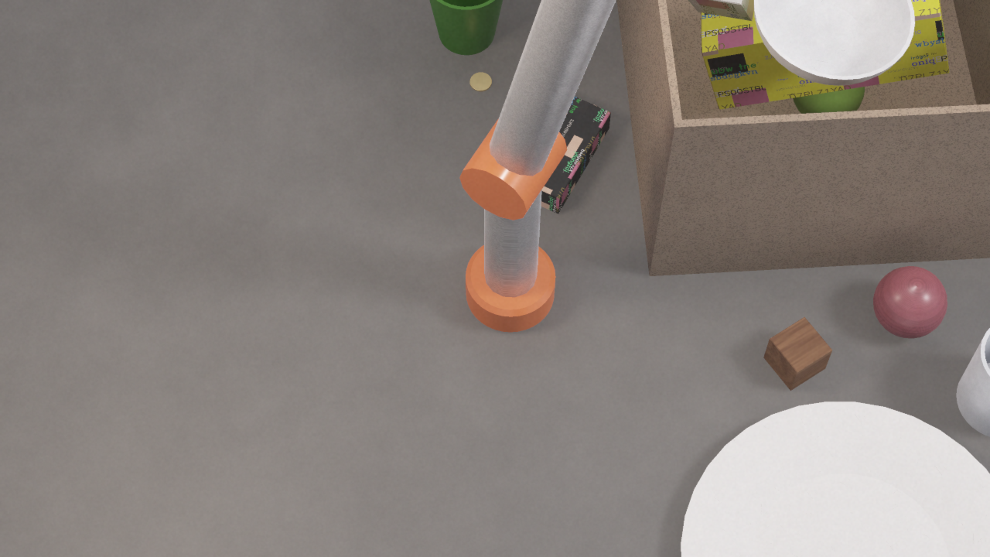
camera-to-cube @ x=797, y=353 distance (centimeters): 139
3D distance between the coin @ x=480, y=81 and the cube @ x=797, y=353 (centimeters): 37
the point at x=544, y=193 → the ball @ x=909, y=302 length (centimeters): 30
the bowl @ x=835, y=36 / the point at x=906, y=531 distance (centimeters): 38
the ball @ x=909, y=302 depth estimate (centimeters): 139
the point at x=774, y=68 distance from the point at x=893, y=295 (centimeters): 20
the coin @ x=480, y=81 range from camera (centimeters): 155
